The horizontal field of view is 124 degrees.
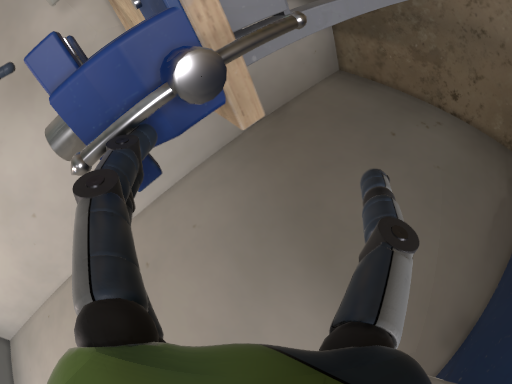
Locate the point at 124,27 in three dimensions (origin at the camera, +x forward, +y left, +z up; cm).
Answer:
(53.3, 41.2, 51.5)

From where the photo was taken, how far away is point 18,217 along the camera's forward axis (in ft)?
1.973

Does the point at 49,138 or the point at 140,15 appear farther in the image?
the point at 140,15

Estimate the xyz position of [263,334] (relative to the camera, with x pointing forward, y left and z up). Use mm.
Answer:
(530, -19, -365)

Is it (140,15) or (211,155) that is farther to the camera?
(211,155)

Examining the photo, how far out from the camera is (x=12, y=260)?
0.637m

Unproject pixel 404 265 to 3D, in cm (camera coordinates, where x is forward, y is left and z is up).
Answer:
(6.6, -5.0, -2.5)

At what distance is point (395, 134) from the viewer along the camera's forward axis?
0.766 m

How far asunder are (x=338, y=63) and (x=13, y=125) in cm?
150.2

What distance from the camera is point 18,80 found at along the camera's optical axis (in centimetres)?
40.6

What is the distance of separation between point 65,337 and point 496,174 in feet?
6.071

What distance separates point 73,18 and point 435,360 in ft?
4.399

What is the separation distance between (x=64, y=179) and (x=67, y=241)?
12.45 inches

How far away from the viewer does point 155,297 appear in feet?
2.258

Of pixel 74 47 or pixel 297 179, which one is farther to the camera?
pixel 297 179

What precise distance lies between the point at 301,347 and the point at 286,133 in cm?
77.9

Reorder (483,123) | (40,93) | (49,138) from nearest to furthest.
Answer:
(49,138) → (40,93) → (483,123)

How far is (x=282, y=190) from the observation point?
0.786 metres

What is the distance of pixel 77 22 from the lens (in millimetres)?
436

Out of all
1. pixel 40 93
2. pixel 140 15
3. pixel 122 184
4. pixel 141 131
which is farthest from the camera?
pixel 40 93

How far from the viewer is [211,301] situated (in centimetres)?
62.9

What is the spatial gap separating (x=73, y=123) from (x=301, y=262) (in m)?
0.607

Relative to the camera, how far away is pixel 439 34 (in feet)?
1.772
